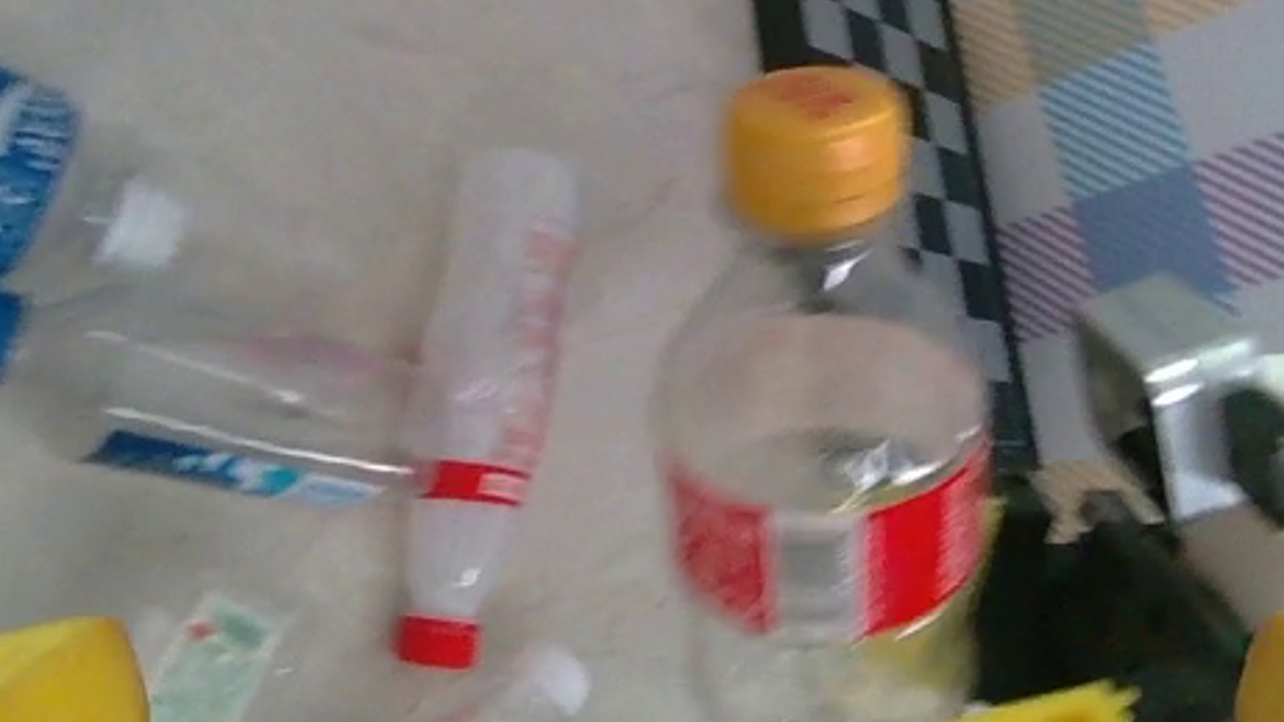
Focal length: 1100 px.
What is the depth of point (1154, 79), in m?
0.735
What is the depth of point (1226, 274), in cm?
70.5
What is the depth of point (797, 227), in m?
0.174
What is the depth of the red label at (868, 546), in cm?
20.3
